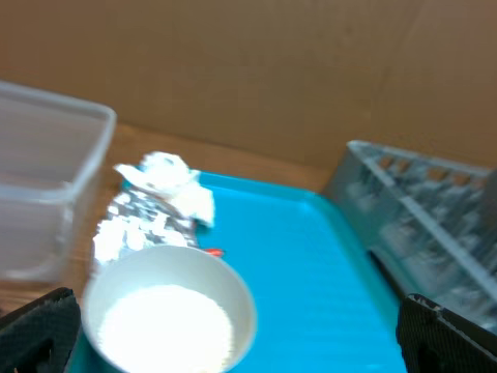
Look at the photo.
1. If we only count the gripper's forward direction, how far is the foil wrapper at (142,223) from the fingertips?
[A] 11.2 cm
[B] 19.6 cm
[B] 19.6 cm
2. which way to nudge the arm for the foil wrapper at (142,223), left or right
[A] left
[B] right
[A] left
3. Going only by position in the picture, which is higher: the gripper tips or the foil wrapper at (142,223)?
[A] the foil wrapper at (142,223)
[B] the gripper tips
[A] the foil wrapper at (142,223)
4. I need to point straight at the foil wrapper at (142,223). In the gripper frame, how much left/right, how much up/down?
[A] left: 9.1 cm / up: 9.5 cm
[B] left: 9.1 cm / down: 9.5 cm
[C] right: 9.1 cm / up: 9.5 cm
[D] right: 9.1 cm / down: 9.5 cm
[B] left: 9.1 cm / down: 9.5 cm
